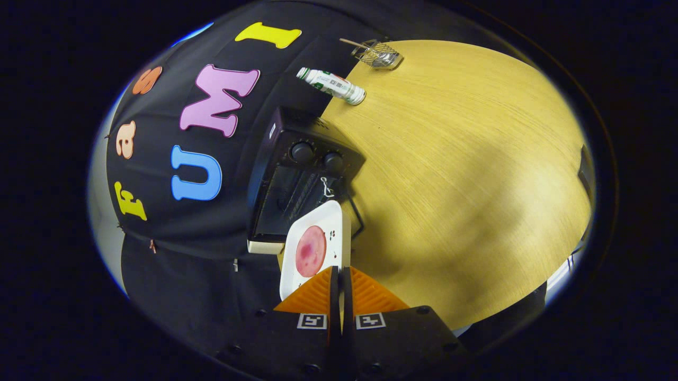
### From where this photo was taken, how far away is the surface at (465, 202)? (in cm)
18.7 cm

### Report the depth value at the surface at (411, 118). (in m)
0.278 m

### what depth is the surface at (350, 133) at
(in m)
0.438 m

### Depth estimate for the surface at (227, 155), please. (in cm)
65.3 cm

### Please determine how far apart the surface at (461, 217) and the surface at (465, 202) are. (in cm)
2.3 cm

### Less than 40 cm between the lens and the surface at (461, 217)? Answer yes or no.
yes

